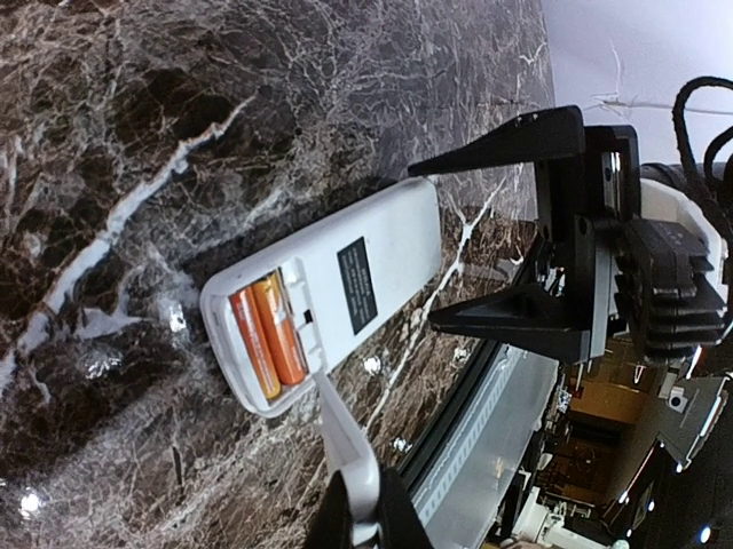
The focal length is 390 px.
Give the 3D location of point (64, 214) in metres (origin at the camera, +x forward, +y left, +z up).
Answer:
(0.081, 0.075, 0.016)

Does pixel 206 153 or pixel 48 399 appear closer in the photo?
pixel 48 399

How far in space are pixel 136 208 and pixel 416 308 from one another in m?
0.171

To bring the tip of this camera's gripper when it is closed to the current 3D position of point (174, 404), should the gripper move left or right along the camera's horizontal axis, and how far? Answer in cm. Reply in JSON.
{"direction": "left", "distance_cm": 6.2}

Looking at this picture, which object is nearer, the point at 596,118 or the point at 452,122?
the point at 452,122

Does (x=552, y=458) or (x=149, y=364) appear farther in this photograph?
(x=552, y=458)

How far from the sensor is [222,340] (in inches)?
4.58

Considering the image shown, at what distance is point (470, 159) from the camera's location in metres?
0.155

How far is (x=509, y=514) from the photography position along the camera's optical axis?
2.422ft

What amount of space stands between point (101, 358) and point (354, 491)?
0.078 metres

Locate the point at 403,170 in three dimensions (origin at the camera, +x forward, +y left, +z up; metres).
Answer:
(0.200, -0.025, 0.055)

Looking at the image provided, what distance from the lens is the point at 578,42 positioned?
0.483 meters

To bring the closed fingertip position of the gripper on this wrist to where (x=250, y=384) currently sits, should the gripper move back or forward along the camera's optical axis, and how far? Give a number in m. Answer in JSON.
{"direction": "forward", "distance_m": 0.030}

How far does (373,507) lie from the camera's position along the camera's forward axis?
0.247 ft

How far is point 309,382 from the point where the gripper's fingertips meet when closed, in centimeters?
5.6

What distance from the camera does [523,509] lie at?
0.832 meters

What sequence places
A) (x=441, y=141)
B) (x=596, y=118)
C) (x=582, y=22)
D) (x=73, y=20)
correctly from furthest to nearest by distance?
(x=596, y=118), (x=582, y=22), (x=441, y=141), (x=73, y=20)

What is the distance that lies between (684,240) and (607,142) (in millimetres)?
76

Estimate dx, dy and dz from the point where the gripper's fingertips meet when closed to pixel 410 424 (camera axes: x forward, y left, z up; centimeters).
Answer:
(16.1, -3.4, -4.8)

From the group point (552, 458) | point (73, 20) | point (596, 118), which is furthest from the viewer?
point (552, 458)

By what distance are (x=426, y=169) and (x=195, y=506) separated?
0.168 m

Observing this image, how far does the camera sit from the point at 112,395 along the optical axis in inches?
3.82

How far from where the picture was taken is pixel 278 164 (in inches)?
5.35

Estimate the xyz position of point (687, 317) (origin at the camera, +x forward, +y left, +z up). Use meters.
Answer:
(0.076, -0.086, -0.011)

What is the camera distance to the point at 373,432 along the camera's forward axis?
0.712ft

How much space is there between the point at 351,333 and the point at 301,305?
3.0cm

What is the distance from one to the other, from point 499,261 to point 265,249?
10.97 inches
